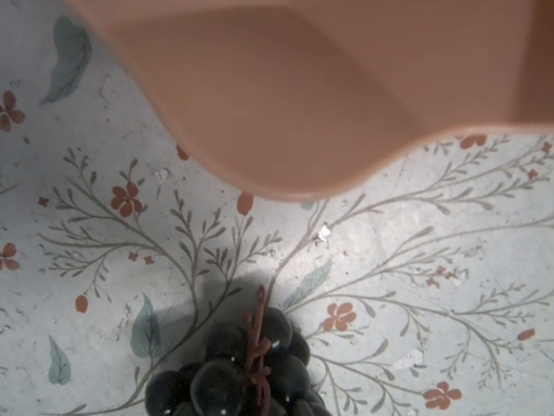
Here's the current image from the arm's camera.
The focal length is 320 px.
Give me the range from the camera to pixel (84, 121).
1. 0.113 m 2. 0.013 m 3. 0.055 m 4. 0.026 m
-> 1
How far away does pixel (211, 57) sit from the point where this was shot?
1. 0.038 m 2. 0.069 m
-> 2
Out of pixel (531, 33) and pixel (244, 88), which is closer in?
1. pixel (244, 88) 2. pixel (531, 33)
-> 1
